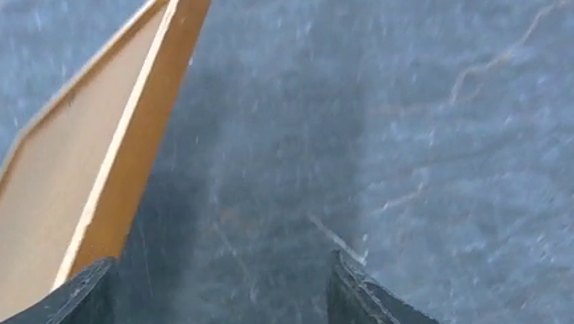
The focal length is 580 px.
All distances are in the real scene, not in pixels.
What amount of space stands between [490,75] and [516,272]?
0.191 metres

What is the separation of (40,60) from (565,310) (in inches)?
23.13

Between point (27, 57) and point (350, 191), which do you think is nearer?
point (350, 191)

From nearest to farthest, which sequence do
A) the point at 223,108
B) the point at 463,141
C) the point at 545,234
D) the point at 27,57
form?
1. the point at 545,234
2. the point at 463,141
3. the point at 223,108
4. the point at 27,57

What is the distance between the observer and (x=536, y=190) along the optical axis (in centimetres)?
51.7

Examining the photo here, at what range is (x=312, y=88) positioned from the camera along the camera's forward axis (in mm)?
588

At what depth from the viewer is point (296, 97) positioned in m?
0.585

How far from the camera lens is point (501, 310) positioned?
47.7 centimetres

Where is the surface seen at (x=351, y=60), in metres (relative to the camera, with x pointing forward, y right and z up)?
(0.596, 0.063, 0.101)

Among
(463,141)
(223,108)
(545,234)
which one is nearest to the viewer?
(545,234)

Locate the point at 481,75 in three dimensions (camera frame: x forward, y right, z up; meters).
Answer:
(0.571, 0.181, 0.081)

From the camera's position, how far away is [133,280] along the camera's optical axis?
52.3 centimetres

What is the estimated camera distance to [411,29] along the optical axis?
0.603m

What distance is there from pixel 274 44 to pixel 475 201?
0.843ft

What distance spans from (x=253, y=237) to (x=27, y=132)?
0.267 meters

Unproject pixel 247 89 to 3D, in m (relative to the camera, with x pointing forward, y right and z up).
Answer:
(0.597, -0.042, 0.073)

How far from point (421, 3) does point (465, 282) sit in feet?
0.950

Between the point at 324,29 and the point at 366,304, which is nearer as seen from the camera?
the point at 366,304

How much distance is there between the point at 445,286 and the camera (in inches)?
19.31

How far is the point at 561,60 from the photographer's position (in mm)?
567

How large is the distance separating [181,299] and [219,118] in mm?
187

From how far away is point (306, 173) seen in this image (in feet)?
1.802
